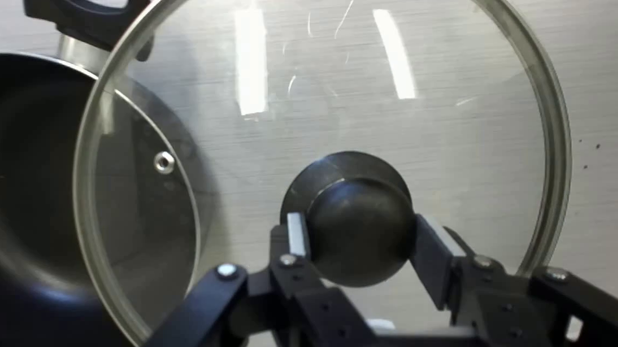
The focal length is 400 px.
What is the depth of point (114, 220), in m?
0.209
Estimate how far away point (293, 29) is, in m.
0.340
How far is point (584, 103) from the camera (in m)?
0.358
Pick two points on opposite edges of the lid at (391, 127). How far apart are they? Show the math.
Actual size ≈ 23.9 cm
Edges: (76, 185), (562, 96)
Size in the image = √((562 - 76)² + (185 - 96)²) = 494 px
